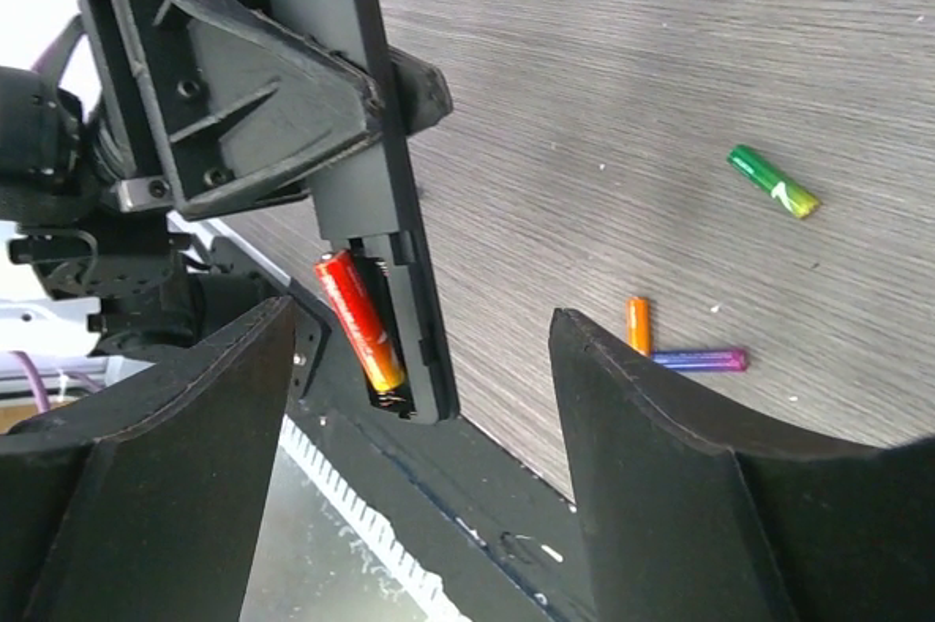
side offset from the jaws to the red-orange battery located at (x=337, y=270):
left: 24 millimetres
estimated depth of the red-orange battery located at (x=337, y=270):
174 millimetres
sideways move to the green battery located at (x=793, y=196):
right: 155 millimetres
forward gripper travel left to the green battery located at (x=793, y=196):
100 millimetres
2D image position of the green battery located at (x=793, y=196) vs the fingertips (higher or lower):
higher
